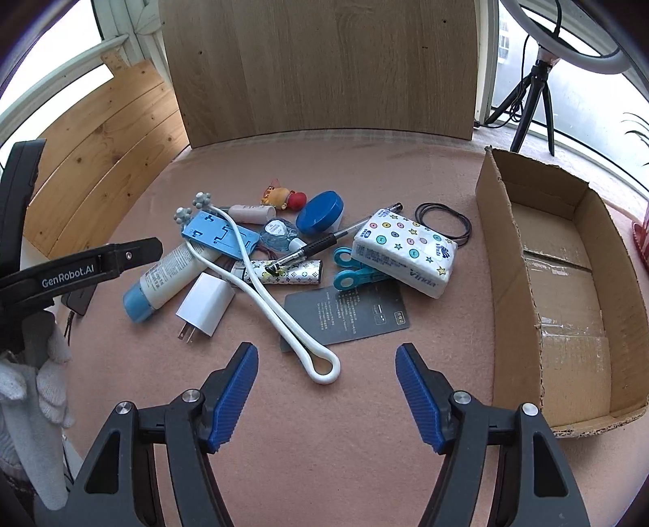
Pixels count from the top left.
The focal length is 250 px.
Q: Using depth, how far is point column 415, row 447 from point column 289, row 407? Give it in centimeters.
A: 9.3 centimeters
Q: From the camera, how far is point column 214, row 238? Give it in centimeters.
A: 22.8 centimeters
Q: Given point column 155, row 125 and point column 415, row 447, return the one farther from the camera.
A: point column 155, row 125
